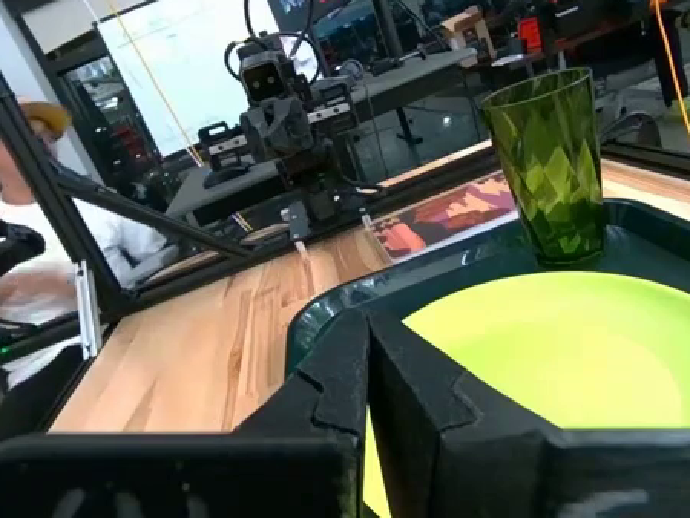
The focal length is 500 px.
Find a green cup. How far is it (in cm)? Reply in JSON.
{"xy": [538, 112], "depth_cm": 38.6}
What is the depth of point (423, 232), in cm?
62.1
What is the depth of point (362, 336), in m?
0.088
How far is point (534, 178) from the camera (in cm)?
41.4
